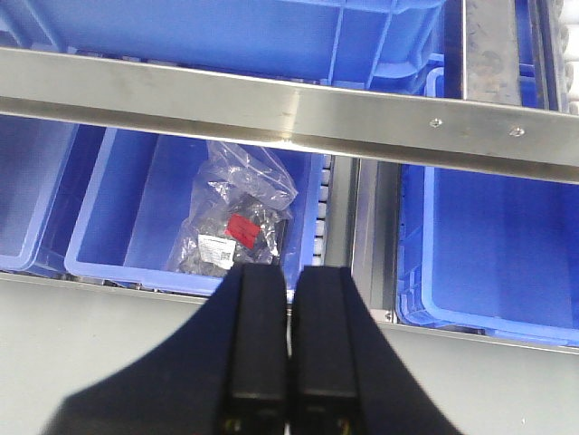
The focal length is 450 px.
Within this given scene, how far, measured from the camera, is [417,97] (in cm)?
29.9

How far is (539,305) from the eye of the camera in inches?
31.43

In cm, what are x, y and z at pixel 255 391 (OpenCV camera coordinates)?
(-0.4, 3.3, 7.6)

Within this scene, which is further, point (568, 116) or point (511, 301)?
point (511, 301)

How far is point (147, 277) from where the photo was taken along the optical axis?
63.8 cm

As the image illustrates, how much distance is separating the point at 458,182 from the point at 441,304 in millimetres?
239

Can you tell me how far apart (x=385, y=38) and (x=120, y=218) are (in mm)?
639

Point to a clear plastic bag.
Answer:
[234, 212]

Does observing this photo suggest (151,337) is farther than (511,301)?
Yes

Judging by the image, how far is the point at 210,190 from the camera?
2.606 feet

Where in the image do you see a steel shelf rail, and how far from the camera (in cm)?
(271, 109), 33.9 cm

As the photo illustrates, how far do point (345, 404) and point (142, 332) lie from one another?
946 millimetres

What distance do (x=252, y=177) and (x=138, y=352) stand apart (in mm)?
462

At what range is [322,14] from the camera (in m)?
0.263

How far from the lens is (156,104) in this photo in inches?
14.35

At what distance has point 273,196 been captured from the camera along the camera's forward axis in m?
0.785

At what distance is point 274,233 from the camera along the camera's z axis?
0.823 m

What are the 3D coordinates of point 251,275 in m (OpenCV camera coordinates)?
(-0.007, 0.019, 0.109)

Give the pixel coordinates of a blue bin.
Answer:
(118,199)

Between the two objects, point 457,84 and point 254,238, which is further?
point 254,238
